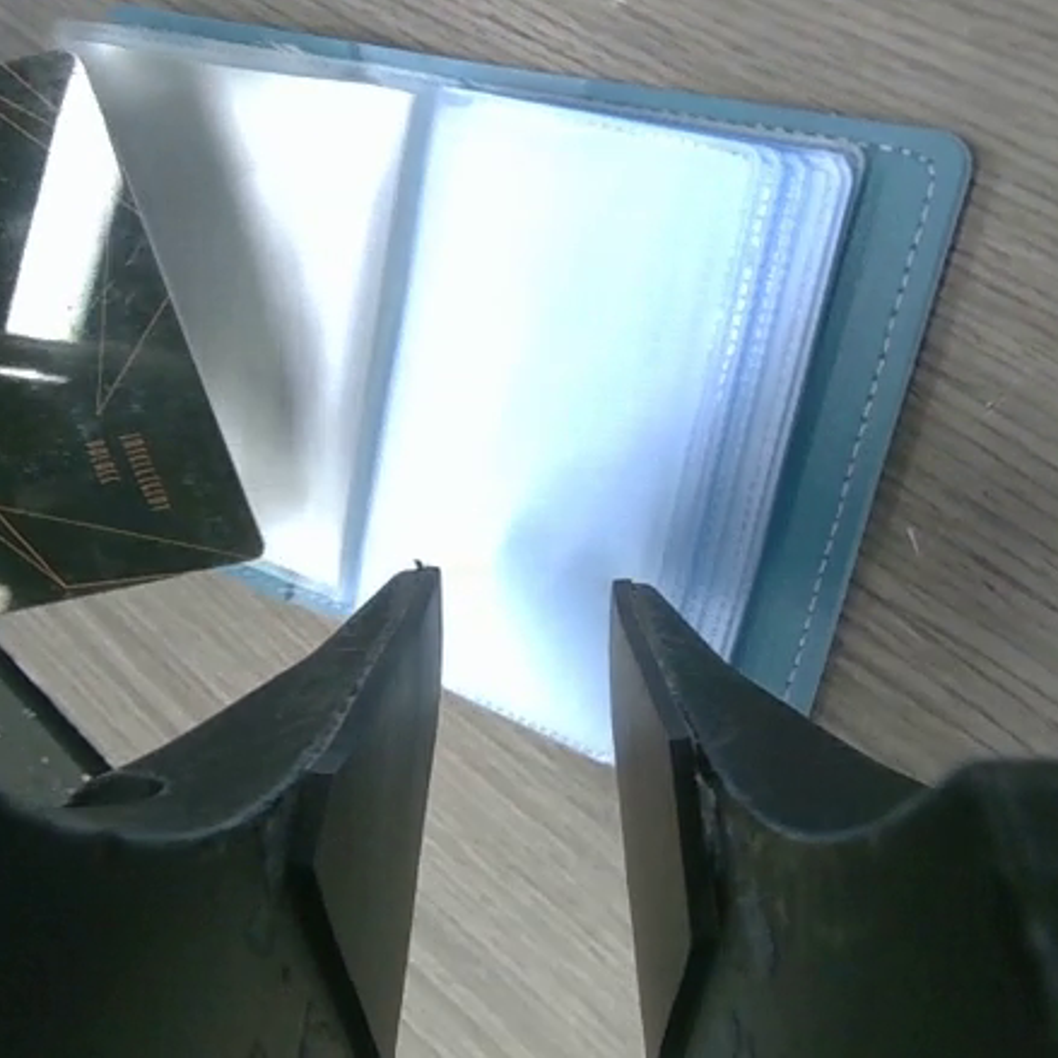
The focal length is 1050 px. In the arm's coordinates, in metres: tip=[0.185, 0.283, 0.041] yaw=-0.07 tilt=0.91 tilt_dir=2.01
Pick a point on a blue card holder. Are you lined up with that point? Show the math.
Blue card holder: at (909, 160)
Going straight down, the gripper lands at: (577, 579)
Offset right in the image ≈ 0.047 m
Offset up in the image ≈ 0.061 m
Image right, in the arm's axes = (cos(yaw), sin(yaw)) = (cos(-0.07), sin(-0.07)) = (0.998, -0.070)
Image up, in the arm's axes = (-sin(yaw), cos(yaw)) = (0.070, 0.998)
Move = offset right · image right + offset up · image up = 0.047 · (0.998, -0.070) + 0.061 · (0.070, 0.998) = (0.051, 0.058) m
Goal = tip + move = (0.185, 0.283) + (0.051, 0.058) = (0.236, 0.341) m
Length of the move = √(0.051² + 0.058²) = 0.077 m
Lined up (within 0.02 m)? 0.077 ≥ 0.02, so no
